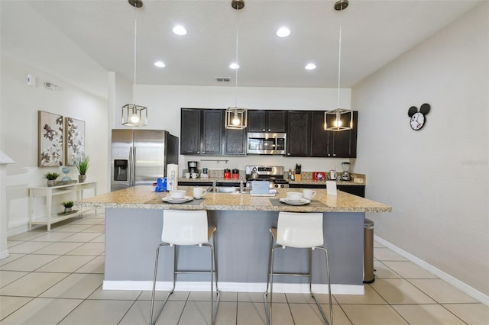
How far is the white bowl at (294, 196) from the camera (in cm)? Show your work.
Edges: (286, 196), (302, 196)
Real span ≈ 15.0 cm
Apparent span = 302 - 286 = 16 px
Focal length ≈ 220 px
Distance from the camera = focal length · real span / apparent span = 220 · 15.0 / 16 = 206.2 cm
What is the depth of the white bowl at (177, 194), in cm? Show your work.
Edges: (169, 194), (185, 194)
Real span ≈ 15.3 cm
Apparent span = 185 - 169 = 16 px
Distance from the camera = focal length · real span / apparent span = 220 · 15.3 / 16 = 210.4 cm
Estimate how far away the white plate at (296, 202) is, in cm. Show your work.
Edges: (279, 201), (310, 201)
Real span ≈ 28.7 cm
Apparent span = 310 - 279 = 31 px
Distance from the camera = focal length · real span / apparent span = 220 · 28.7 / 31 = 203.7 cm
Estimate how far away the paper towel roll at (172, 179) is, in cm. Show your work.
Edges: (172, 163), (171, 190)
Real span ≈ 30.9 cm
Apparent span = √((172 - 171)² + (190 - 163)²) = 27 px
Distance from the camera = focal length · real span / apparent span = 220 · 30.9 / 27 = 251.8 cm
